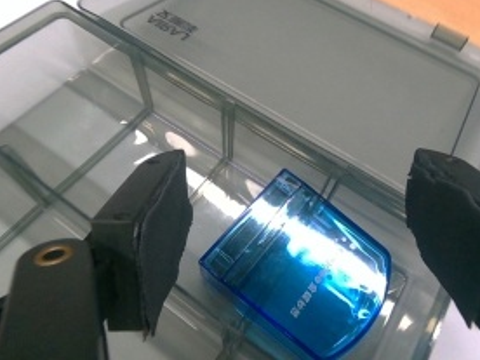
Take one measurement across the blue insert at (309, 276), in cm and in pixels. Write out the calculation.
Real size: about 5.7 cm
Edge pixels: (238, 219), (369, 325)
Size in pixels = sqrt((369 - 238)^2 + (325 - 219)^2) = 169 px
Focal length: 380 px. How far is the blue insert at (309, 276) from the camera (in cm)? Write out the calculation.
Distance = focal length * real size / size in pixels = 380 * 5.7 / 169 = 12.8 cm
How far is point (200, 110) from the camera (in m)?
0.182
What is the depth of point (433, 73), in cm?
22.0
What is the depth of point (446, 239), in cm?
8.2
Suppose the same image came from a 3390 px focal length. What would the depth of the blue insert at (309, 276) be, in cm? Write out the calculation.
Distance = focal length * real size / size in pixels = 3390 * 5.7 / 169 = 114.3 cm
